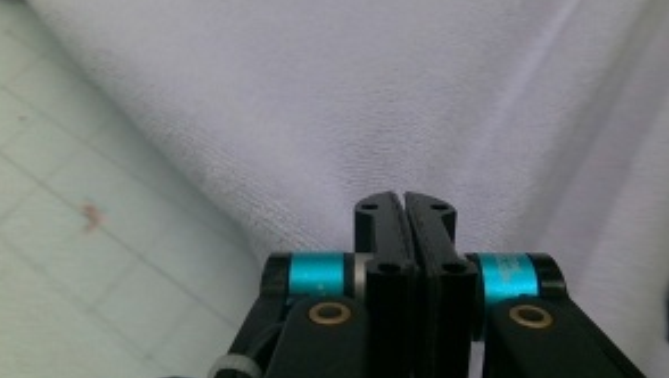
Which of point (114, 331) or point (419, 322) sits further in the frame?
point (114, 331)

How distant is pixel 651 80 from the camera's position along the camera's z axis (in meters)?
0.18

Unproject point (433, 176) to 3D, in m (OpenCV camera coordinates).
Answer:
(0.032, -0.004, 0.159)

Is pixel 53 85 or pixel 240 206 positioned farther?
pixel 53 85

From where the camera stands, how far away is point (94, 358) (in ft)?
0.45

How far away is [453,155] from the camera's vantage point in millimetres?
163

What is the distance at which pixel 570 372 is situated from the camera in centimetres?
5.9

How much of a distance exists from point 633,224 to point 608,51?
0.07 m

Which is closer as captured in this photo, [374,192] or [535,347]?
[535,347]

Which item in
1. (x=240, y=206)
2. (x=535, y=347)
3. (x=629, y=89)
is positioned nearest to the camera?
(x=535, y=347)

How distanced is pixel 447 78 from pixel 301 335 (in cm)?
13.5

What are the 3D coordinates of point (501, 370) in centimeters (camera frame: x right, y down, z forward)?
(2.3, 2.5, 6.7)

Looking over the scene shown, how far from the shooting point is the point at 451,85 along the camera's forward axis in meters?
0.18

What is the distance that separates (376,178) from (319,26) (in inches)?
2.92

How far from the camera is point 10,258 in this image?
154mm

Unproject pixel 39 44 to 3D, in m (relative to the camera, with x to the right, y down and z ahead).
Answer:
(-0.117, -0.057, 0.202)

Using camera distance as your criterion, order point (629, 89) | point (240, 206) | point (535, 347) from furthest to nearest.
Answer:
point (629, 89) > point (240, 206) > point (535, 347)

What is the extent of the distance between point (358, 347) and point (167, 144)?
117 millimetres

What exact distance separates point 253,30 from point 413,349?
0.489 feet

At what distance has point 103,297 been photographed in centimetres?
14.6

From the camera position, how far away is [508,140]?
0.16m

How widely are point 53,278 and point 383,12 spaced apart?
0.15m

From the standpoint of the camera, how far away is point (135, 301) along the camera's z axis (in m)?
0.14
